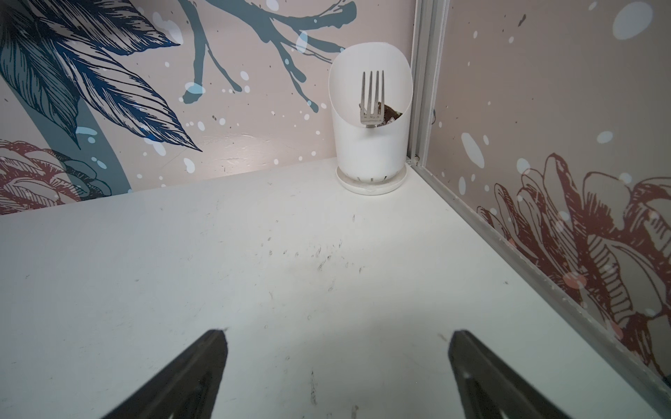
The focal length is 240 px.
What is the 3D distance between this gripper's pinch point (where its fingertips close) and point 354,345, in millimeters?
122

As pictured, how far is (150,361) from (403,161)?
358 mm

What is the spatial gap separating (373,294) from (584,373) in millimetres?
166

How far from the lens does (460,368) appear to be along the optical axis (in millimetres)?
87

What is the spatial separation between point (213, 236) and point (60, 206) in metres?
0.299

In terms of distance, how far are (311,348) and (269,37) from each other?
0.429 m

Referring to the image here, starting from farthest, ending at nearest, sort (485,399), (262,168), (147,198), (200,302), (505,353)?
(262,168), (147,198), (200,302), (505,353), (485,399)

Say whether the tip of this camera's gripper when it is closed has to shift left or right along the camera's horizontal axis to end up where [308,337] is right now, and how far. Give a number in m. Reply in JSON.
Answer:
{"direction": "left", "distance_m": 0.024}

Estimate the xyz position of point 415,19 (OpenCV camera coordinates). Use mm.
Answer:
(136, -300, 401)

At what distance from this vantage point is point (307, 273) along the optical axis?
26.1 centimetres

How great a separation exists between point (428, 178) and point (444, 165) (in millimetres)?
50

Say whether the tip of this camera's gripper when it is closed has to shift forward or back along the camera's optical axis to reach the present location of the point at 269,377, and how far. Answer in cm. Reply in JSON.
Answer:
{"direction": "forward", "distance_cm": 8.9}

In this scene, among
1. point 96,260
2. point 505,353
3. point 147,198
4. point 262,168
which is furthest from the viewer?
point 262,168

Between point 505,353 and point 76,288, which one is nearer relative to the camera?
point 505,353

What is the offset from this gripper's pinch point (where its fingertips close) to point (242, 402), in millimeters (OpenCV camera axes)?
(-69, 83, 77)

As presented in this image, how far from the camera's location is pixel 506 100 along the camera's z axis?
0.306 m

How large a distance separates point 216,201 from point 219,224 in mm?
62

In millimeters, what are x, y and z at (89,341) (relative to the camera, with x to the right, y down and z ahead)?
(-221, 112, 211)

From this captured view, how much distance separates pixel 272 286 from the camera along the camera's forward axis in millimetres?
248

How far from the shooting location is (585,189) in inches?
9.29

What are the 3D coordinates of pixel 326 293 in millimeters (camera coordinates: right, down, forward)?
(-9, 82, 240)

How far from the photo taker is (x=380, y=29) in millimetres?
403

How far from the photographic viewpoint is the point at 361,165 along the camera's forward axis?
1.140 ft

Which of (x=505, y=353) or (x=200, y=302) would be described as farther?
(x=200, y=302)

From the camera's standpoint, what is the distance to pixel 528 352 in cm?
19.1

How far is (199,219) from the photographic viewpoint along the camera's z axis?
1.132 ft

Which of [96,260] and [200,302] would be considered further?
[96,260]
